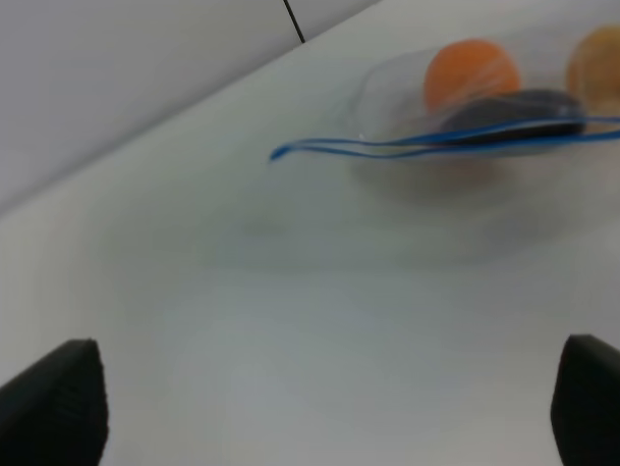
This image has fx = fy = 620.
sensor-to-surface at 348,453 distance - 45.6 cm
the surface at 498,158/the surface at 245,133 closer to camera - the surface at 498,158
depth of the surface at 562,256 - 47.3 cm
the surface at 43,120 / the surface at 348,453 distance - 45.8 cm
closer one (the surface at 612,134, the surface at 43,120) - the surface at 612,134
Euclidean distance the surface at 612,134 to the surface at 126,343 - 45.0 cm
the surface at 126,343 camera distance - 56.7 cm
